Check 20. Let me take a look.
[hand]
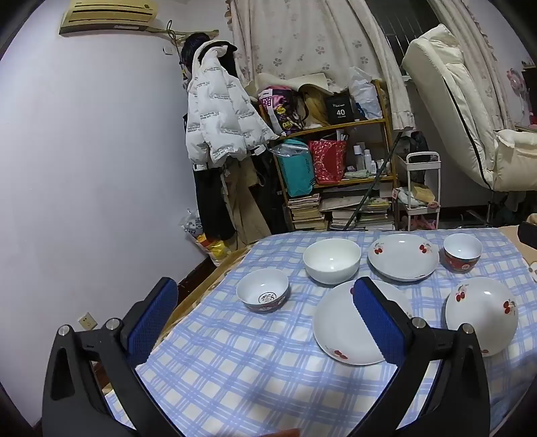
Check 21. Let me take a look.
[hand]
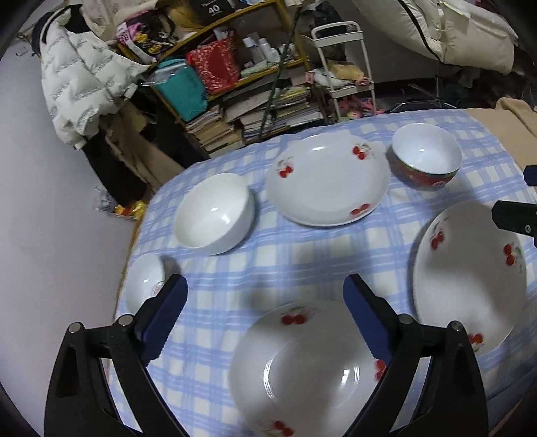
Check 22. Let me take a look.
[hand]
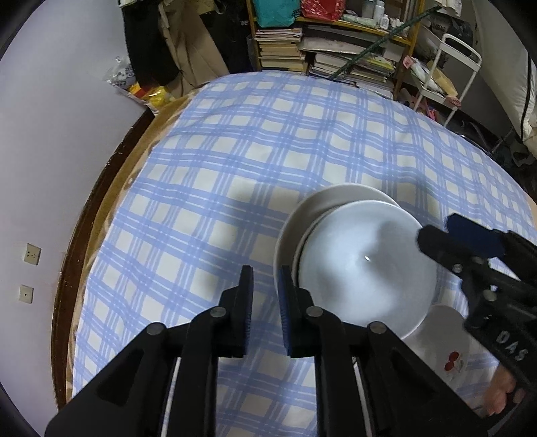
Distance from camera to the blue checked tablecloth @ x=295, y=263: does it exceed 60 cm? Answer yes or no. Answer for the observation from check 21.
No.

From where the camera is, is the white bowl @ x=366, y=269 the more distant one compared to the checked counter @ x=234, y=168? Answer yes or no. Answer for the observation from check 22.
No.

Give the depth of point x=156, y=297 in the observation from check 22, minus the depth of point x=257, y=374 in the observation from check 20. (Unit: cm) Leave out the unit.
-7.5

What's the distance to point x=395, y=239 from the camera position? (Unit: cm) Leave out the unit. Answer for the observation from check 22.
13.9

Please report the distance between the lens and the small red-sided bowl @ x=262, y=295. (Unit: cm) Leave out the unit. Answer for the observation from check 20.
45.6

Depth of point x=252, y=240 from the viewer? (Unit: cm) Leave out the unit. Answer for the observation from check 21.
30.6

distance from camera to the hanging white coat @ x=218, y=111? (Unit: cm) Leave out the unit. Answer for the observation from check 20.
87.2

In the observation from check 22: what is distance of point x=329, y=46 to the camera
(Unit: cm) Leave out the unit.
63.3

